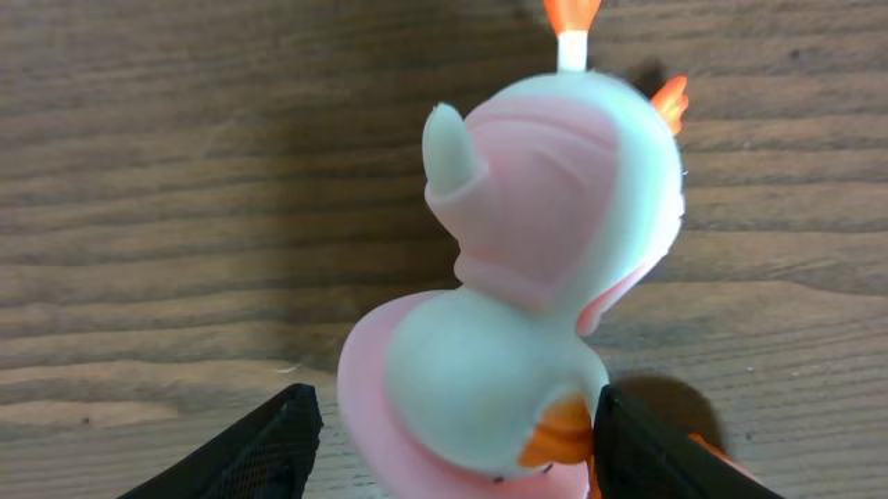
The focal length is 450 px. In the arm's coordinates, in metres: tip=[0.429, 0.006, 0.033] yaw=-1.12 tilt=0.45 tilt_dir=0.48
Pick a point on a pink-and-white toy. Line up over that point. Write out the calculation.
Pink-and-white toy: at (473, 374)
Where the gripper would land: (442, 409)
Gap right in the image ≈ 0.006 m
Gap up in the image ≈ 0.010 m
Image right, in the arm's axes = (cos(yaw), sin(yaw)) = (cos(-1.12), sin(-1.12)) = (0.436, -0.900)
Image up, in the arm's axes = (-sin(yaw), cos(yaw)) = (0.900, 0.436)
Move = gap right × image right + gap up × image up = 0.006 × (0.436, -0.900) + 0.010 × (0.900, 0.436) = (0.012, -0.001) m
Goal = tip + move = (0.429, 0.006) + (0.012, -0.001) = (0.441, 0.005) m
Distance to move = √(0.012² + (-0.001)²) = 0.012 m
Lined up before the move (within 0.02 m)? 0.012 < 0.02, so yes
